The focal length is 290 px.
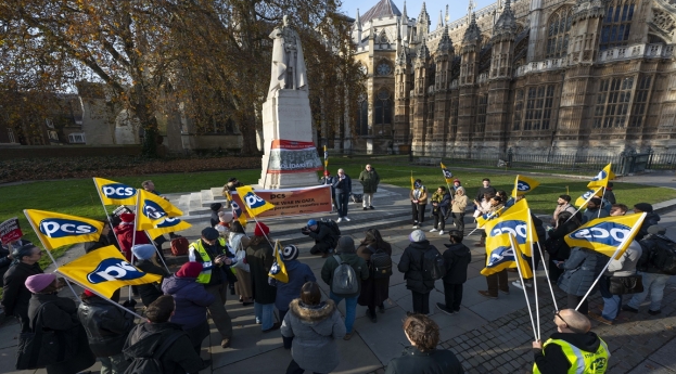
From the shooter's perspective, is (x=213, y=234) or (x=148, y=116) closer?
(x=213, y=234)

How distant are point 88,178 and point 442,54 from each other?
35.8m

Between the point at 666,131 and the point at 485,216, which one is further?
the point at 666,131

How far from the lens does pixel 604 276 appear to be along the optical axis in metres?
4.57

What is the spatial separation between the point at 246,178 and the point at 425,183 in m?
10.4

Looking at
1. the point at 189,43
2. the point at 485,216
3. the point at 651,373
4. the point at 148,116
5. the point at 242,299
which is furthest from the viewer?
the point at 148,116

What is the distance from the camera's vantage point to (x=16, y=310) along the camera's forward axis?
357cm

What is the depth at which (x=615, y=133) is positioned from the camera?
942 inches

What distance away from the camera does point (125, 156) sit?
22780 millimetres

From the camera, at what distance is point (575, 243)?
402 cm

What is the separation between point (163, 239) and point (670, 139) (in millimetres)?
33261

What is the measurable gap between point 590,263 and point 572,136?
1080 inches

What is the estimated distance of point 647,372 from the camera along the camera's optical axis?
3641 mm

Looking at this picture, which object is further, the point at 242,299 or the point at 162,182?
the point at 162,182

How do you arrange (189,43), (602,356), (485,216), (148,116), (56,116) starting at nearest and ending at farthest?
(602,356) → (485,216) → (189,43) → (148,116) → (56,116)

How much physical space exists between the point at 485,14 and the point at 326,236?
42.3 m

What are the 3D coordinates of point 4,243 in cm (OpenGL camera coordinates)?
(-499, -85, -424)

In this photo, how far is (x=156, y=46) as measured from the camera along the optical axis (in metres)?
15.4

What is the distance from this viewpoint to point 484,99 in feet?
104

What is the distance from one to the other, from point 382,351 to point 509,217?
2594mm

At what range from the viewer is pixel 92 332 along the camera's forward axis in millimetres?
2918

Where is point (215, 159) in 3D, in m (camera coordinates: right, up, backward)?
(-10.36, 2.28, -24.18)

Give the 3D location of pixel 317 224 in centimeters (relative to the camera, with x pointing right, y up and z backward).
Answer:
(-52, -95, -723)
